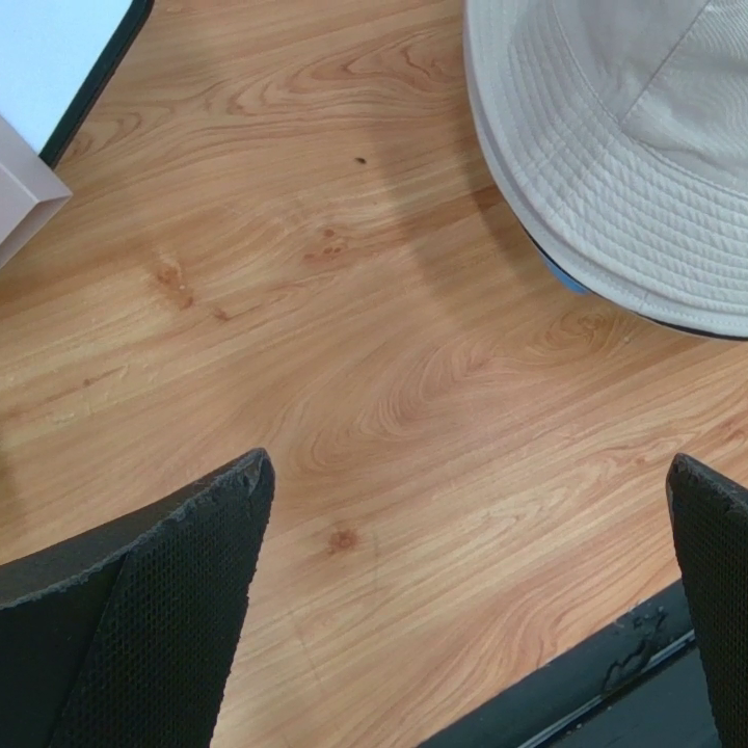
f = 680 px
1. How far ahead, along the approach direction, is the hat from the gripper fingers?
about 16.6 centimeters
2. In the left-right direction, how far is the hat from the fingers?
right 9.3 centimeters
